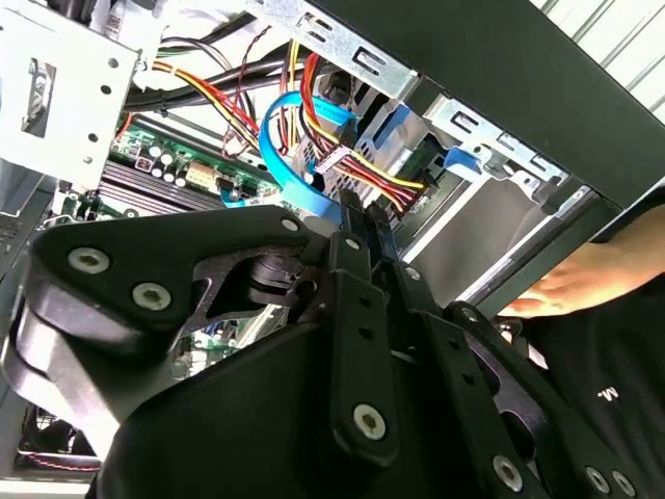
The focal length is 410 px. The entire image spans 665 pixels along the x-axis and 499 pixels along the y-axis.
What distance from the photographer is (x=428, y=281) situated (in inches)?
11.88

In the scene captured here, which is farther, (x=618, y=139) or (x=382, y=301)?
(x=618, y=139)

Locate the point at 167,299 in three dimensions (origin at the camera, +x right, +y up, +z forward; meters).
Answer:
(-0.028, -0.009, 0.071)

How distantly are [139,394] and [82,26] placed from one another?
12.0 centimetres

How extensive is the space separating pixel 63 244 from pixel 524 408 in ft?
0.342

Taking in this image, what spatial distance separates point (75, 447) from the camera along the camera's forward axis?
334 millimetres

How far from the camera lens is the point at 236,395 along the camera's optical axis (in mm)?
66

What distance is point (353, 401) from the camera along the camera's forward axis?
6.6 centimetres

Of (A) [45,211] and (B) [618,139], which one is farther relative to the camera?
(A) [45,211]

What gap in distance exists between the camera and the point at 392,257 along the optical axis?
0.134 meters

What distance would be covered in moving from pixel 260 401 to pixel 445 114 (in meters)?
0.132

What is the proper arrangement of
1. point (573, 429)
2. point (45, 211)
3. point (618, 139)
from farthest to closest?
point (45, 211) → point (618, 139) → point (573, 429)

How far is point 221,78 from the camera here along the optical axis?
0.813ft

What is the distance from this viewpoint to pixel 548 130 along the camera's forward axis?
16.5 centimetres

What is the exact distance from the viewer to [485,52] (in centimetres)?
14.1

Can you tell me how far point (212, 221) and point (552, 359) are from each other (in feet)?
2.374

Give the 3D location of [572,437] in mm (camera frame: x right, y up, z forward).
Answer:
(52, -41, 88)

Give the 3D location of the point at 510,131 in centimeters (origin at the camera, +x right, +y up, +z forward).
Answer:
(7.2, 4.6, 16.3)

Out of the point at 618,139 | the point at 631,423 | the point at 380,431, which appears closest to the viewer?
the point at 380,431

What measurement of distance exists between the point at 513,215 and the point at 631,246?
0.302m

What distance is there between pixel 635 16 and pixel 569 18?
0.054 meters

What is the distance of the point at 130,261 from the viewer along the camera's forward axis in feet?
0.243
